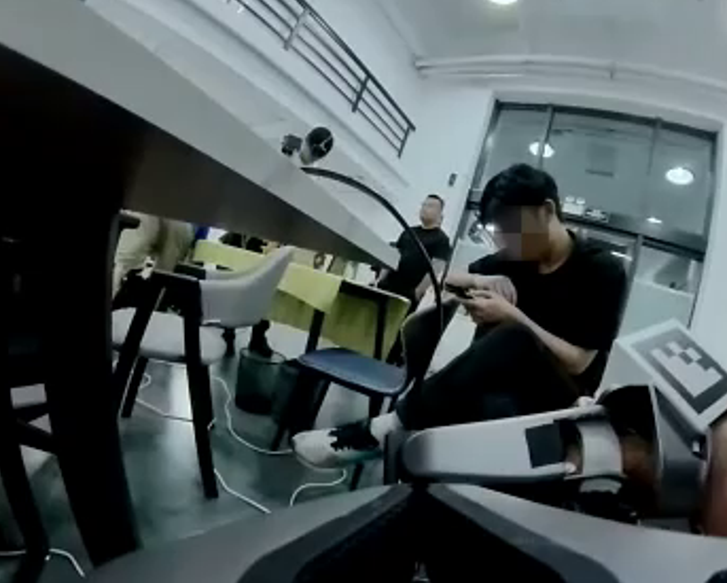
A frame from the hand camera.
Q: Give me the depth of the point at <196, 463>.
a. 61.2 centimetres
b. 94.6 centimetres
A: b
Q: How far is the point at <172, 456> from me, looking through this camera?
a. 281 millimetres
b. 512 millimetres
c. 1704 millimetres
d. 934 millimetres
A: d
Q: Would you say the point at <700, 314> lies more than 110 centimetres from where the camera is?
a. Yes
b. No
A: a
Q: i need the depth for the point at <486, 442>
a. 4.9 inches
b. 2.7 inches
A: a
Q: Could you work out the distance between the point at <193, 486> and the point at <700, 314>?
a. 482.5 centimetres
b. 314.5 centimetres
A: a
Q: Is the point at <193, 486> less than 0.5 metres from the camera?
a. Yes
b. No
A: b
